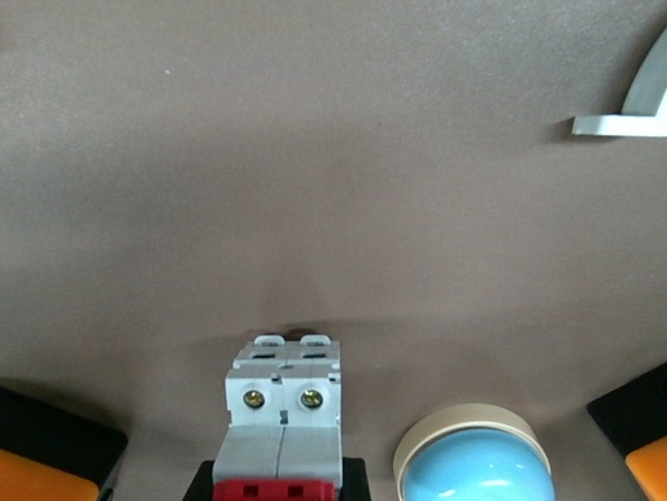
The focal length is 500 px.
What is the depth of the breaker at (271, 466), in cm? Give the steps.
True size ≈ 3.6 cm
Edge pixels: (214, 468), (342, 465)
Size in the image = sqrt((342 - 214)^2 + (468 - 465)^2) = 128 px
Depth = focal length * true size / size in the image = 500 * 3.6 / 128 = 14.1 cm
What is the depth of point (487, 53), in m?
0.160
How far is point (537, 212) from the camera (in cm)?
17.9
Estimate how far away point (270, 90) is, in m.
0.168
